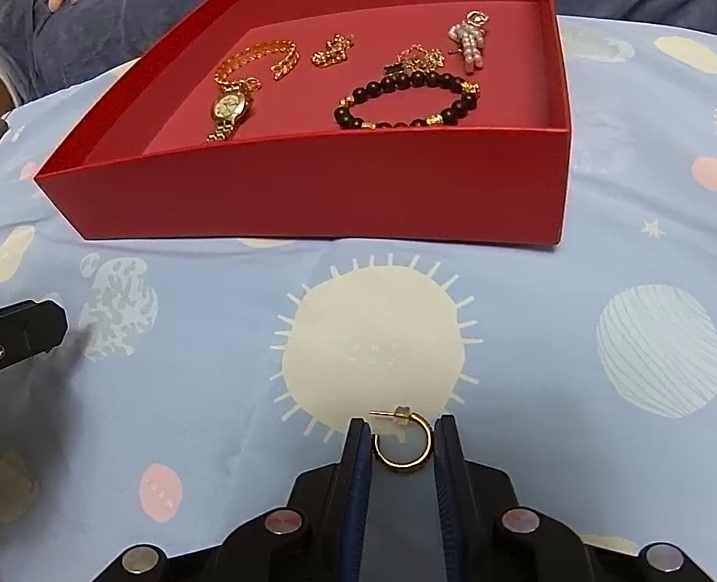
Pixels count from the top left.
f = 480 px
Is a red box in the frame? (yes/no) Yes
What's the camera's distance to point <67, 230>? About 24.1 centimeters
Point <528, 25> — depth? About 25.5 centimeters
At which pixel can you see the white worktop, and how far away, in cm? I can't tell, because I don't see any white worktop.
